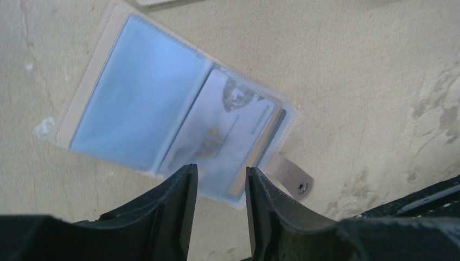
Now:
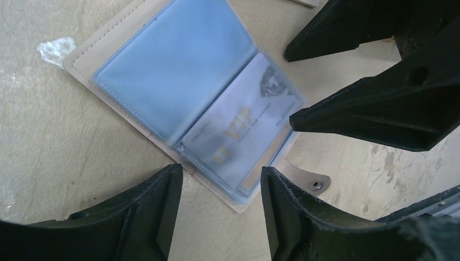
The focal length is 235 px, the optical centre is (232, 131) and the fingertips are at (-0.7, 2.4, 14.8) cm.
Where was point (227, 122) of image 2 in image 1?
[197, 145]
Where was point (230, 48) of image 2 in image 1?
[179, 77]
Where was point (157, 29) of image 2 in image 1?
[105, 87]
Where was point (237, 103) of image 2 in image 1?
[202, 126]
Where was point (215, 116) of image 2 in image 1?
[183, 143]
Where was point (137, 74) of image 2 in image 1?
[101, 132]
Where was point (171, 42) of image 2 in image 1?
[120, 95]
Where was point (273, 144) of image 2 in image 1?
[255, 147]
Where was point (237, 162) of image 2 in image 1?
[217, 175]
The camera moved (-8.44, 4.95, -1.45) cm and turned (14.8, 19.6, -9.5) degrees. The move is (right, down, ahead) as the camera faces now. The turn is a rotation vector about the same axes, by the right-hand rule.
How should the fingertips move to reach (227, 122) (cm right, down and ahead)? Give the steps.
Match in image 1: (197, 145)
Lens distortion: small
Corrected for the turn = (197, 145) rotated by (-14.8, -19.6, 9.5) degrees = (94, 200)
Disparity in x = 94 − 227 = -133 px
Pixels from centre = 94 − 232 = -138 px
Depth = (focal length × move right − pixels from centre × move ahead) / disparity = (235 × (-8.44) − (-138) × (-1.45)) / (-133) = (-1983.4 − 200.1) / (-133) = -2183.5 / (-133) = 16.4 cm
Right of the camera = (x − centre x) × depth / focal length = (227 − 232) × 16.4 / 235 = -0.3 cm
Down from the camera = (y − centre y) × depth / focal length = (122 − 131) × 16.4 / 235 = -0.6 cm
Offset = (right, down, depth) − fingertips = (-0.3, -0.6, 16.4) − (-0.7, 2.4, 14.8) = (0.4, -3.0, 1.6) cm
Would closing now pinch that exact spot? no
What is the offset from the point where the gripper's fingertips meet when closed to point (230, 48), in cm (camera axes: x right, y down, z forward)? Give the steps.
Match in image 1: (179, 77)
Lens distortion: small
Corrected for the turn = (179, 77) rotated by (-14.8, -19.6, 9.5) degrees = (93, 120)
Disparity in x = 93 − 230 = -137 px
Pixels from centre = 93 − 232 = -139 px
Depth = (focal length × move right − pixels from centre × move ahead) / disparity = (235 × (-8.44) − (-139) × (-1.45)) / (-137) = (-1983.4 − 201.55) / (-137) = -2184.95 / (-137) = 15.9 cm
Right of the camera = (x − centre x) × depth / focal length = (230 − 232) × 15.9 / 235 = -0.1 cm
Down from the camera = (y − centre y) × depth / focal length = (48 − 131) × 15.9 / 235 = -5.6 cm
Offset = (right, down, depth) − fingertips = (-0.1, -5.6, 15.9) − (-0.7, 2.4, 14.8) = (0.6, -8.0, 1.1) cm
Would closing now pinch that exact spot? no
